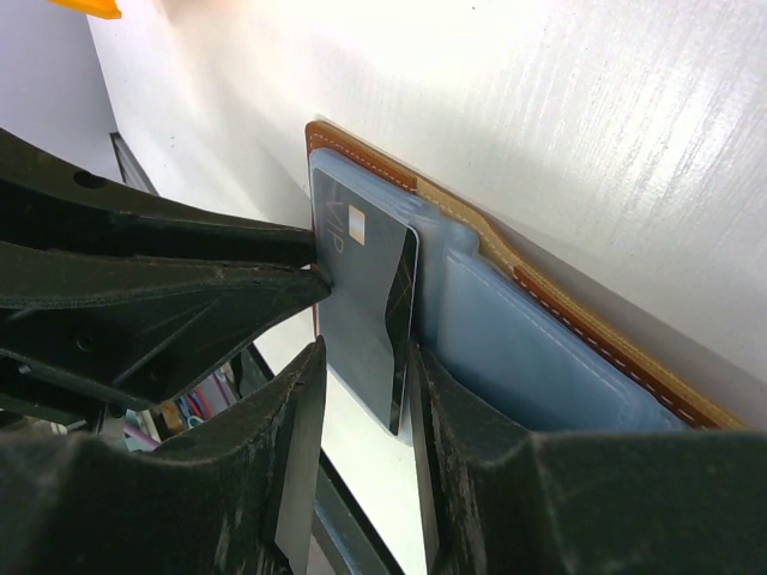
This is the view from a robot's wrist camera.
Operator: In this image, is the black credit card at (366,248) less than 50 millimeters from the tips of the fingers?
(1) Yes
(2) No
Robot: (1) Yes
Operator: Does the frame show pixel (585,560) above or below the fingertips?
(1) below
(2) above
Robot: (1) below
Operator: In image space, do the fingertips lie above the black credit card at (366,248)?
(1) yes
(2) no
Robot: (2) no
